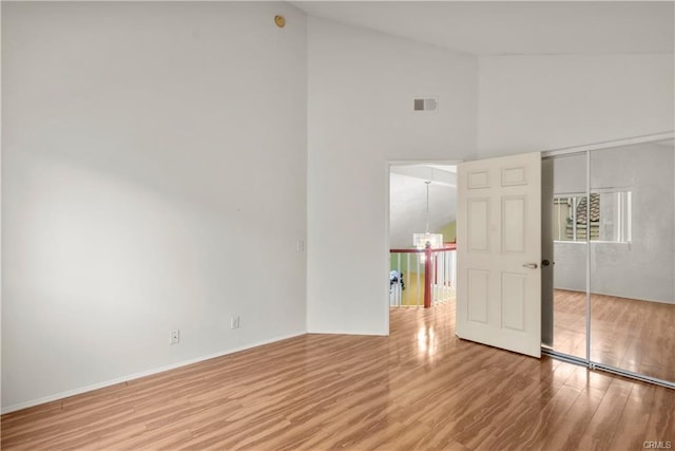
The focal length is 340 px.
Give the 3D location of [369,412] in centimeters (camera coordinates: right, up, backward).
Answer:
(23, -133, -240)

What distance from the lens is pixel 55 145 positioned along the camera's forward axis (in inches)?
102

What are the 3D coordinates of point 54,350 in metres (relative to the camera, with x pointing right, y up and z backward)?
(-2.18, -0.96, -2.59)

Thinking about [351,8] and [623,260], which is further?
[351,8]

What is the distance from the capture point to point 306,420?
2.31 metres

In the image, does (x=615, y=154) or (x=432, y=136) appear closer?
(x=615, y=154)

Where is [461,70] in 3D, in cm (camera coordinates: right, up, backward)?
(146, 183, -397)

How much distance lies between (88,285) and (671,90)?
16.6 ft

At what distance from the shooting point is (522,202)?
11.5 feet

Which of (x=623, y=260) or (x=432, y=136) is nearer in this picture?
(x=623, y=260)

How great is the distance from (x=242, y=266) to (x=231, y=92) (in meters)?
1.86

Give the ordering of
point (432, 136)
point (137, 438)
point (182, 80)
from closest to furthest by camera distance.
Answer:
point (137, 438), point (182, 80), point (432, 136)

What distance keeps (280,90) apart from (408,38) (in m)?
1.66

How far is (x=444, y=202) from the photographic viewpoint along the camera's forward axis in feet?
32.9

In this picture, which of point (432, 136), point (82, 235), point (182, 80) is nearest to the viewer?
point (82, 235)

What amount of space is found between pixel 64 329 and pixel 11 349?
31cm

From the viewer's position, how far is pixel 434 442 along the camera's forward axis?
6.81 feet

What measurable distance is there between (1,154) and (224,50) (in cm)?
210

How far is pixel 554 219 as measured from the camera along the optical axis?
3.48m

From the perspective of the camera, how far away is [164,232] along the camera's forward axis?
122 inches

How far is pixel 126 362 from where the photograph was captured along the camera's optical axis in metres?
2.93

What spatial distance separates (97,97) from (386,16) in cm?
287

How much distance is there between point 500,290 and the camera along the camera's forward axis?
12.0 feet
